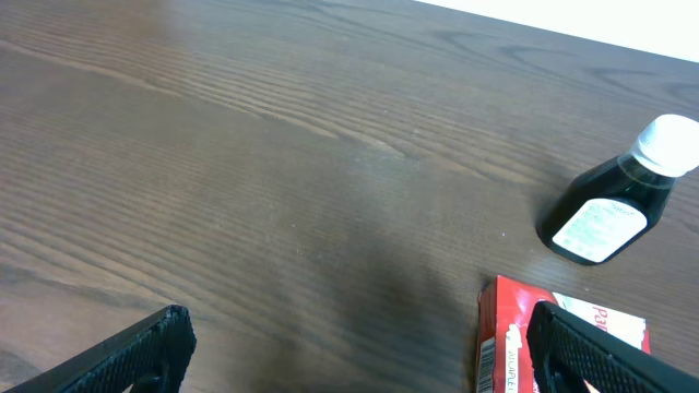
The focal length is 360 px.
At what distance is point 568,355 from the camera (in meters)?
0.066

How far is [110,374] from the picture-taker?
0.067 meters

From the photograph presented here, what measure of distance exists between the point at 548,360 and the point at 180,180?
26.9 cm

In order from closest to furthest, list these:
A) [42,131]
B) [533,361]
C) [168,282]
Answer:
[533,361] → [168,282] → [42,131]

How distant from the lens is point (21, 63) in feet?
1.140

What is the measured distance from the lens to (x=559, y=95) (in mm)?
404

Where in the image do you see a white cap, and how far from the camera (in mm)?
(668, 145), 187 mm

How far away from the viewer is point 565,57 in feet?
1.532

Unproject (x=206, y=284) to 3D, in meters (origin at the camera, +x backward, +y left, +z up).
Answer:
(-0.223, 0.091, -0.055)

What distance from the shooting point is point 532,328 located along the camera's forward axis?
0.079 m

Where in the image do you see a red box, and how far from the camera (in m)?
[522,341], 0.084 m

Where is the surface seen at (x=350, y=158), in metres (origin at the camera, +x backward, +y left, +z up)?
(-0.306, 0.001, 0.033)

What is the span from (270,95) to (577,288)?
310mm

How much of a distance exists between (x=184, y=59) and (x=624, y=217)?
0.417 metres

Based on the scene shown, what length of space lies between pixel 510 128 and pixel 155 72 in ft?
1.196

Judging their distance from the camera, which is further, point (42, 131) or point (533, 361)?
point (42, 131)

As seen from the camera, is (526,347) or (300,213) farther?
(300,213)

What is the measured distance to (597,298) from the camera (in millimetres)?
243

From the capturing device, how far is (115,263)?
0.741ft
